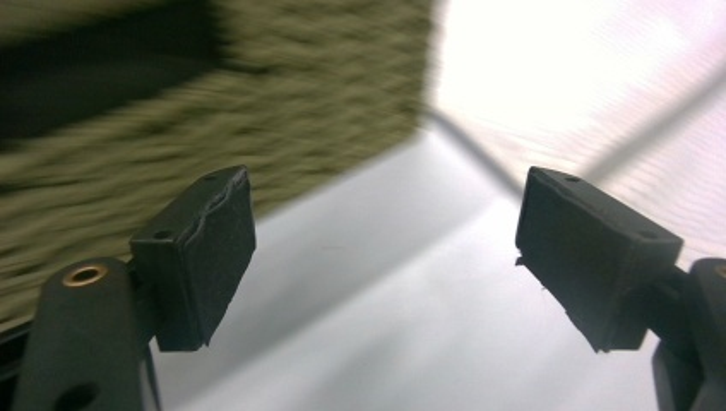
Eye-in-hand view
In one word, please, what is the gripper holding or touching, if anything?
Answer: Nothing
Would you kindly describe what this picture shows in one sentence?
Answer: A blurry close-up shows two dark gripper jaws open above a white surface, beside something brownish with a woven texture and a dark opening.
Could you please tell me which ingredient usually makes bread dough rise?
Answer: Yeast
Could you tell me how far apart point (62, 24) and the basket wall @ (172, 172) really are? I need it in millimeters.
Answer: 53mm.
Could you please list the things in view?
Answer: A woven-looking brownish surface with a dark opening, a smooth white surface, a pale textured area with grey strips, and two dark gripper fingers.
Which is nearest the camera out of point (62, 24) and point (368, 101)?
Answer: Point (62, 24).
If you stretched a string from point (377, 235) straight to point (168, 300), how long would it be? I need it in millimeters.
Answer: 106mm.
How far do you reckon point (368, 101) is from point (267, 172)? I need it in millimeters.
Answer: 55mm.
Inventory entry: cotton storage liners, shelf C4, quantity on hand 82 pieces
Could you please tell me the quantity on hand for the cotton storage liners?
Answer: 82 pieces
